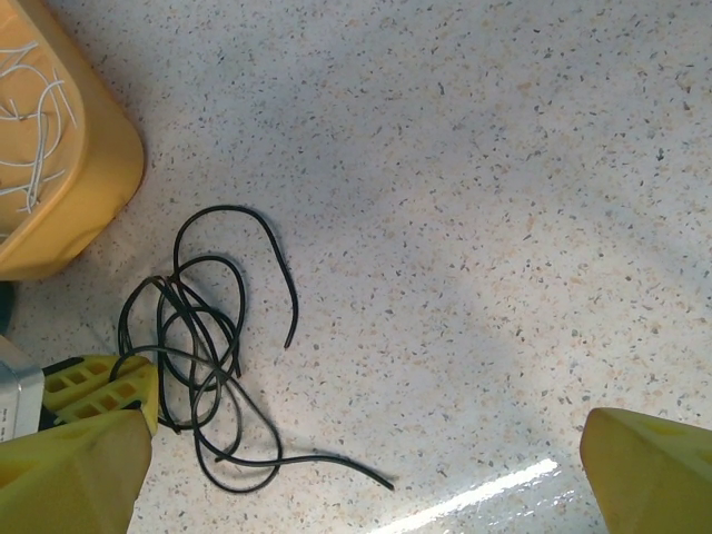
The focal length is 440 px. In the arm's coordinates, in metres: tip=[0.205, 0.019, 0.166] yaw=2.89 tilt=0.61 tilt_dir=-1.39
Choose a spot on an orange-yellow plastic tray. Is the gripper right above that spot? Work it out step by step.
Orange-yellow plastic tray: at (100, 152)
Going straight down, the gripper lands at: (442, 356)
Offset right in the picture ≈ -0.188 m
Offset up in the picture ≈ 0.121 m
Picture right, in the arm's axes = (cos(yaw), sin(yaw)) = (cos(2.89), sin(2.89)) = (-0.969, 0.249)
Picture up, in the arm's axes = (-sin(yaw), cos(yaw)) = (-0.249, -0.969)
Move = offset right * picture right + offset up * picture up = -0.188 * (-0.969, 0.249) + 0.121 * (-0.249, -0.969) = (0.152, -0.164) m
Goal = tip + move = (0.205, 0.019) + (0.152, -0.164) = (0.357, -0.145) m
Length of the move = sqrt(0.152^2 + (-0.164)^2) = 0.224 m
Lined up (within 0.02 m)? 0.224 >= 0.02, so no
